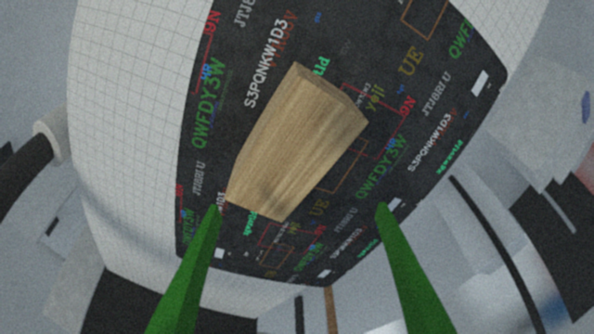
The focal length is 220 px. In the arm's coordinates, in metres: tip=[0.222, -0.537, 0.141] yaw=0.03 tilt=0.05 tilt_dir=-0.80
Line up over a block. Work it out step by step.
Block: at (293, 144)
Going straight down, the gripper lands at: (295, 156)
Offset right in the image ≈ -0.001 m
Offset up in the image ≈ 0.011 m
Image right, in the arm's axes = (cos(yaw), sin(yaw)) = (cos(0.03), sin(0.03)) = (1.000, 0.030)
Image up, in the arm's axes = (-sin(yaw), cos(yaw)) = (-0.030, 1.000)
Move = offset right × image right + offset up × image up = -0.001 × (1.000, 0.030) + 0.011 × (-0.030, 1.000) = (-0.001, 0.011) m
New position = tip + move = (0.222, -0.537) + (-0.001, 0.011) = (0.221, -0.526) m
Length of the move = √((-0.001)² + 0.011²) = 0.011 m
Already lined up (within 0.02 m)? 0.011 < 0.02, so yes
